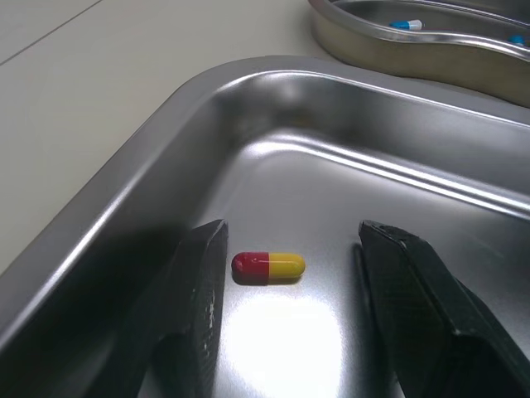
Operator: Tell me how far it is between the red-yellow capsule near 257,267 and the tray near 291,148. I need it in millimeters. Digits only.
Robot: 54
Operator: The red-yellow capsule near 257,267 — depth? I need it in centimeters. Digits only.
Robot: 9.1
